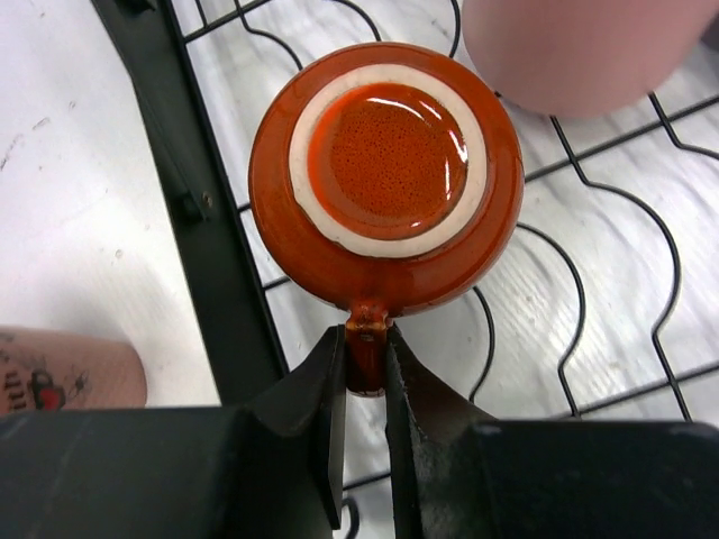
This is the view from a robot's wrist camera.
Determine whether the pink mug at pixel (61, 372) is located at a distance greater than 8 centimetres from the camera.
yep
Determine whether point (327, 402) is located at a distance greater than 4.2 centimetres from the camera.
yep
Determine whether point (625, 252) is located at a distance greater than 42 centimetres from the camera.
nope
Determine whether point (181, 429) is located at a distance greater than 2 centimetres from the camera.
yep
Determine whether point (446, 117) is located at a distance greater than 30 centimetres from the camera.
nope
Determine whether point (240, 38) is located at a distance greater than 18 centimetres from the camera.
yep
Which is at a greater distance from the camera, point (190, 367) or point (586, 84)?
point (190, 367)
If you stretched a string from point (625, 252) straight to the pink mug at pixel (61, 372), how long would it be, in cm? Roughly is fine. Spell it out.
twenty-three centimetres
